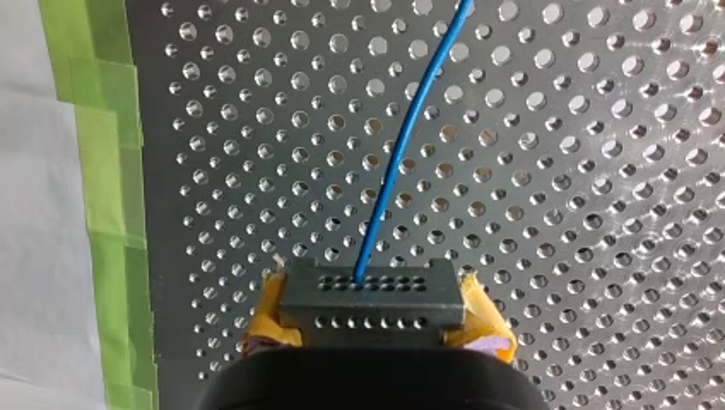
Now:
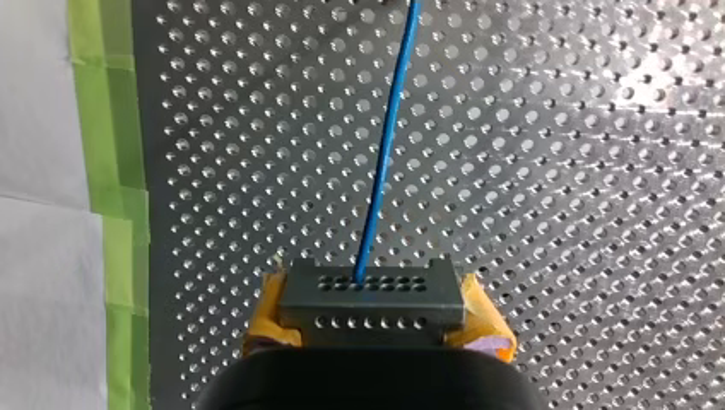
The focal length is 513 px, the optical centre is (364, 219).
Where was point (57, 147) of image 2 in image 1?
out of view
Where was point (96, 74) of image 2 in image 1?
out of view
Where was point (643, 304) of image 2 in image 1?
out of view
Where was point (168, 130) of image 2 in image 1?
out of view
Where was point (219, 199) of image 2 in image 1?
[241, 79]
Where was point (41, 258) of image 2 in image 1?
[1, 167]
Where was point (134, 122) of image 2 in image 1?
out of view
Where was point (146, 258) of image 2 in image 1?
[139, 169]
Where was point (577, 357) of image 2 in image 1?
out of view
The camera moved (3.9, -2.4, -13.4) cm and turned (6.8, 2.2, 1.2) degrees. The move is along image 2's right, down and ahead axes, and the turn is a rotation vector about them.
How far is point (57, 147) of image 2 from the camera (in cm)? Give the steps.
Match in image 1: out of view, so can't triangulate
Depth ≈ 41.7 cm
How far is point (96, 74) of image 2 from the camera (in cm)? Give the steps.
Match in image 1: out of view, so can't triangulate
Depth ≈ 39.4 cm
